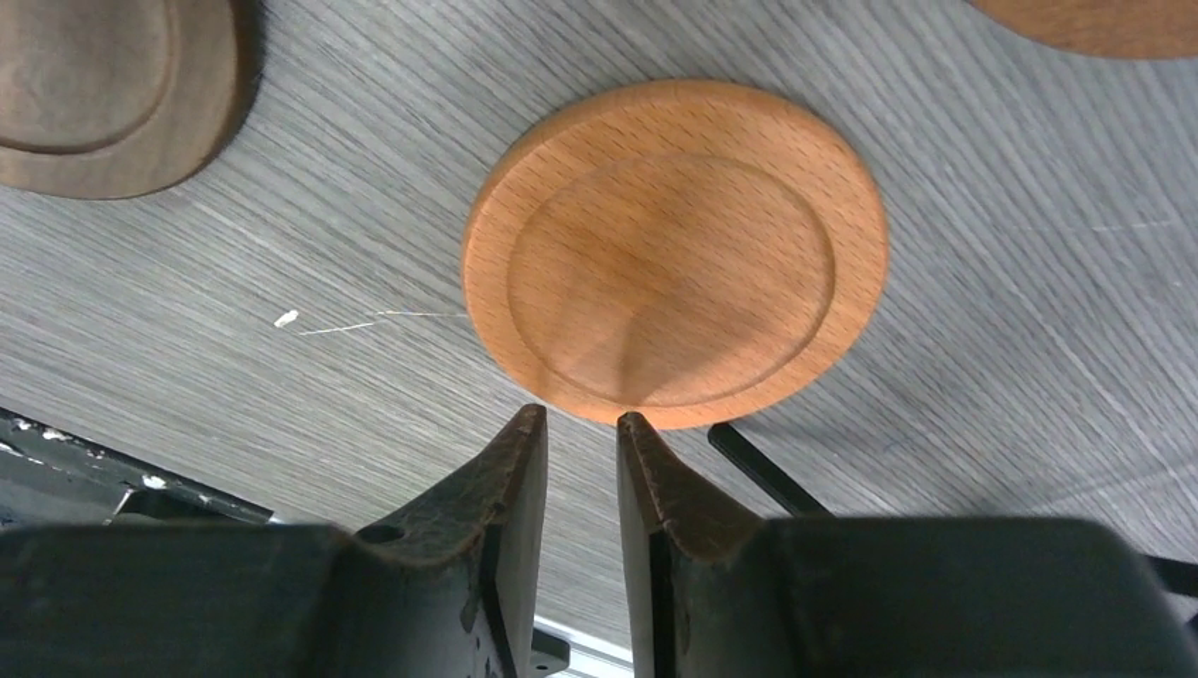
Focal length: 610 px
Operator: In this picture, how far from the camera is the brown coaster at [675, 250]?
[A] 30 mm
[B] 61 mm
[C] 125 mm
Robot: C
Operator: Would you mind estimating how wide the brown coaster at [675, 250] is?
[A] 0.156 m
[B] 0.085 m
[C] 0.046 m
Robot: B
